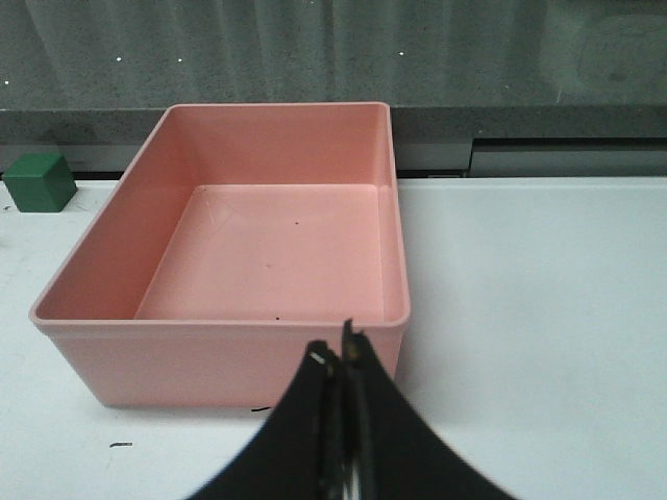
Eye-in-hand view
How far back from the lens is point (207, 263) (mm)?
503mm
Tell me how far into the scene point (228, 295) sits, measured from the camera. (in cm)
46.7cm
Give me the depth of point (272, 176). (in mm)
602mm
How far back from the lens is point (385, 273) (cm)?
44.9cm
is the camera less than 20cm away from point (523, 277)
No
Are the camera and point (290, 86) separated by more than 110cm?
No
